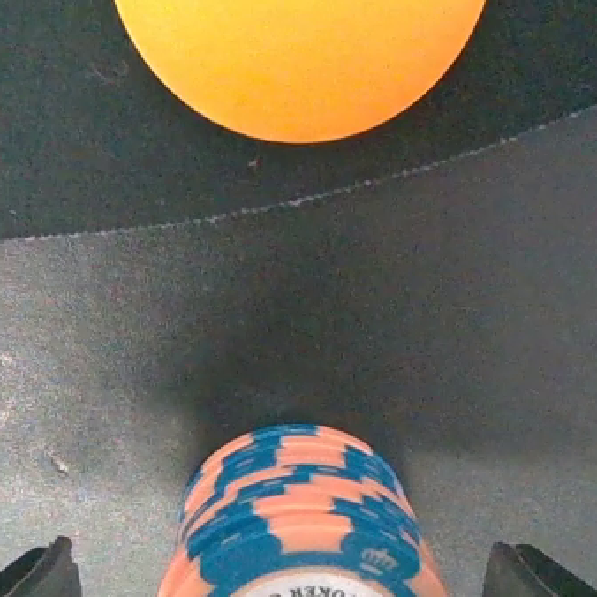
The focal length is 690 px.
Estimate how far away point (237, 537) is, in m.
0.086
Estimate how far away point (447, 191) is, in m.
0.101
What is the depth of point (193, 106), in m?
0.092
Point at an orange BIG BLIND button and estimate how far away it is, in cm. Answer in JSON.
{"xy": [299, 29], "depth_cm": 8.8}
